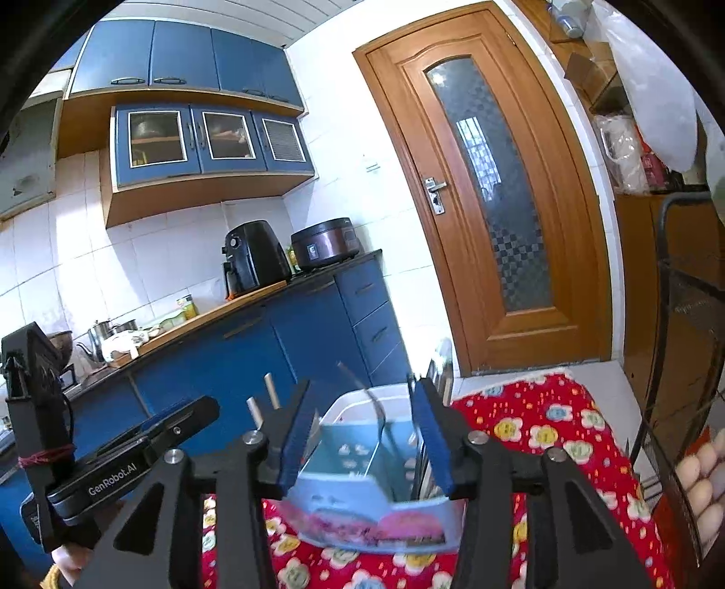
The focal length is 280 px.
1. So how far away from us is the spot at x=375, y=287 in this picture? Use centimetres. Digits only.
139
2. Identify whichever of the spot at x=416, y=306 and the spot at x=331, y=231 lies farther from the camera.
spot at x=416, y=306
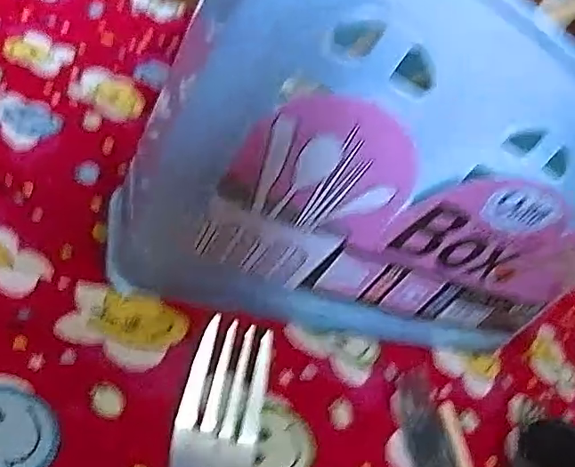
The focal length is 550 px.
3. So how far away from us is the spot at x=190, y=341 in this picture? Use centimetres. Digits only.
16
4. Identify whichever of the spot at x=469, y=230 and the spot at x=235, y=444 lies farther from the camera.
spot at x=469, y=230
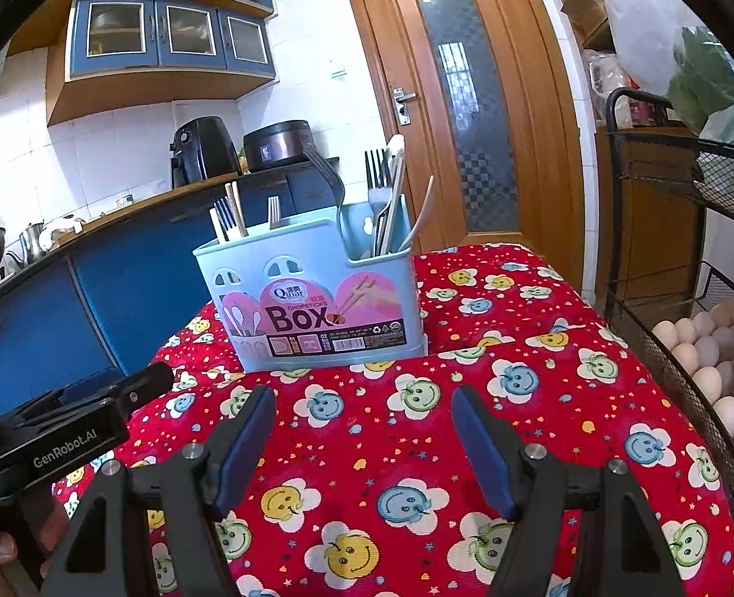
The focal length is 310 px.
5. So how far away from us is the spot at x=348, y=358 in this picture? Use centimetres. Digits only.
26
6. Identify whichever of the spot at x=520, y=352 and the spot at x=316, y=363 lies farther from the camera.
spot at x=316, y=363
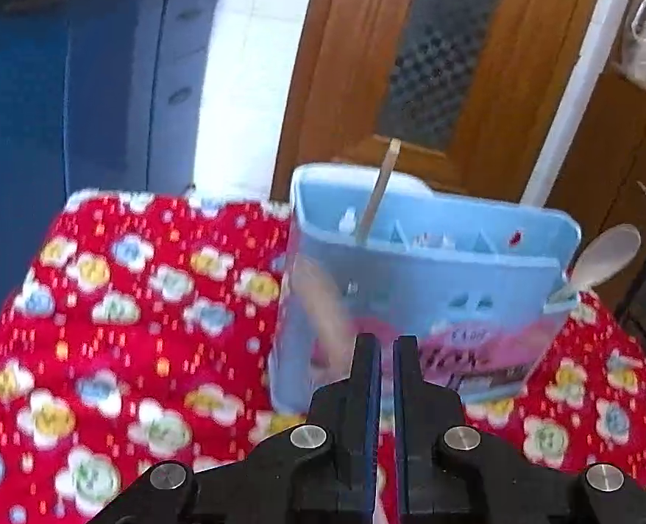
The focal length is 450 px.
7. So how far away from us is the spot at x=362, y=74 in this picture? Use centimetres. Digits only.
133
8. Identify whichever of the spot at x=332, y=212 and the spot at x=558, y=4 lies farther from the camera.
spot at x=558, y=4
